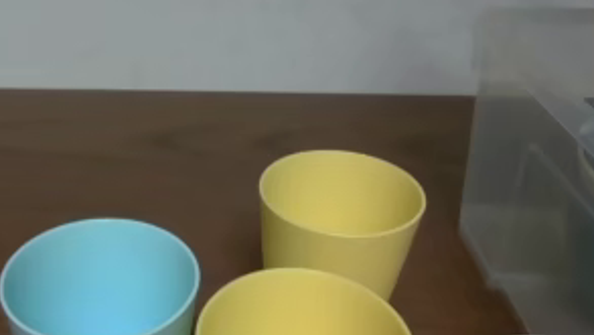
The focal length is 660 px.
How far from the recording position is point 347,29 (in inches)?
23.37

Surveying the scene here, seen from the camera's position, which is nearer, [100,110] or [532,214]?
[532,214]

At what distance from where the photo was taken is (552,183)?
327 mm

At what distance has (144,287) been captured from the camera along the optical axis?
0.282 m

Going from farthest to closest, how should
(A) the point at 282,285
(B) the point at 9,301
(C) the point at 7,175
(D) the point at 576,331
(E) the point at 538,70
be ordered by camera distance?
1. (C) the point at 7,175
2. (E) the point at 538,70
3. (D) the point at 576,331
4. (A) the point at 282,285
5. (B) the point at 9,301

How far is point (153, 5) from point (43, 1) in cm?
9.4

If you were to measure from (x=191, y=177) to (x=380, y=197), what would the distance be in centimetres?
17.9

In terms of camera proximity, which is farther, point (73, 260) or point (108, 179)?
point (108, 179)

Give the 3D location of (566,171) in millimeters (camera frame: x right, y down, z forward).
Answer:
(115, 2, 312)

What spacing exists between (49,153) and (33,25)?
0.454 feet

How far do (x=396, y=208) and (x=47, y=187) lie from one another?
0.247 metres

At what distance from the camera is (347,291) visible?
0.256 meters

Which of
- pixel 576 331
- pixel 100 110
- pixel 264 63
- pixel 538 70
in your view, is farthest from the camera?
pixel 264 63

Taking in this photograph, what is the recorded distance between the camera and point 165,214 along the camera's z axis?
431 mm

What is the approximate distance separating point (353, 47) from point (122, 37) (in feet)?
0.668

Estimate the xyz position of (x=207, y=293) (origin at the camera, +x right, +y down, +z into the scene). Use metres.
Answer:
(-0.051, 0.072, 0.370)

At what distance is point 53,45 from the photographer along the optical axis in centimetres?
56.2

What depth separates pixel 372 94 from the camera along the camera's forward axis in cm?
63.0

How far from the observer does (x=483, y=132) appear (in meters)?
0.404

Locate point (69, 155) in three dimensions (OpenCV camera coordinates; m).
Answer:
(-0.174, -0.010, 0.484)

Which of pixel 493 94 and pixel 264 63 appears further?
pixel 264 63

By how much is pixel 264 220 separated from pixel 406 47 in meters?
0.342

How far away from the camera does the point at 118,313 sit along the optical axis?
290mm
